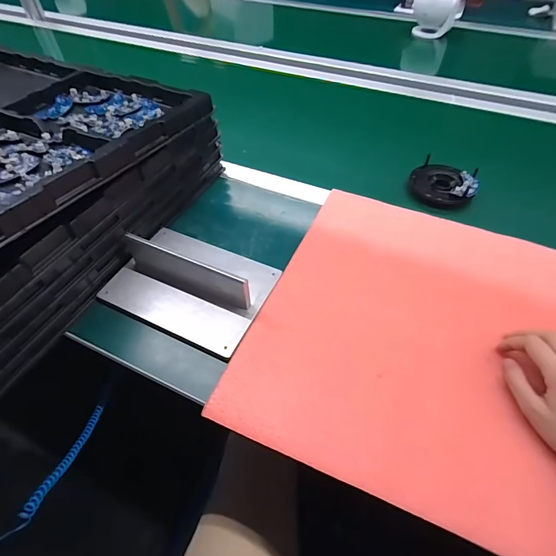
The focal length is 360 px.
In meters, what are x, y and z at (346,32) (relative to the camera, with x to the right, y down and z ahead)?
(0.243, -0.877, 1.291)

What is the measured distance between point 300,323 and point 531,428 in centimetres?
24.9

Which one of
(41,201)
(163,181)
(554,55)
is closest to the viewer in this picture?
(41,201)

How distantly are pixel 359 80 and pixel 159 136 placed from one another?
74.8 centimetres

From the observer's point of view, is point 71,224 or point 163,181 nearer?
point 71,224

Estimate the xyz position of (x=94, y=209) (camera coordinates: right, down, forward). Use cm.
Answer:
(-21.8, -8.1, 42.8)

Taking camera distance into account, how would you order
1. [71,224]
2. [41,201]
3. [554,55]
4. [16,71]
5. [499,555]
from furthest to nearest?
[554,55], [16,71], [71,224], [41,201], [499,555]

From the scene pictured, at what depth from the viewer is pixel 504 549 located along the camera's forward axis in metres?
0.30

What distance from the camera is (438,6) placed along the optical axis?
1018 mm

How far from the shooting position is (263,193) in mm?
600

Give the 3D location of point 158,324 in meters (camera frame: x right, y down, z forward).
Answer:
(-0.145, 0.056, 0.439)

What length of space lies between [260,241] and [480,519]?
395 millimetres

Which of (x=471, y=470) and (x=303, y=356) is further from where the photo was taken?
(x=303, y=356)

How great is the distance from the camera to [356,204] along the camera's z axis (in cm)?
56.4

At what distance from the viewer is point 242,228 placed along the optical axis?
0.55 meters

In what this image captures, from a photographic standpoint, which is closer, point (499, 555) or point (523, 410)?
point (499, 555)

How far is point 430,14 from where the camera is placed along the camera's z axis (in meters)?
1.04

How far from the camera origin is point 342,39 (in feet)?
4.30

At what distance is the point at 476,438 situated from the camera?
34.5 centimetres

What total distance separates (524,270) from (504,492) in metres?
0.31

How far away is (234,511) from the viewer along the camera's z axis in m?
0.52

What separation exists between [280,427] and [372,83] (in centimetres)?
96.3

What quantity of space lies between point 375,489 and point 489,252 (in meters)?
0.37
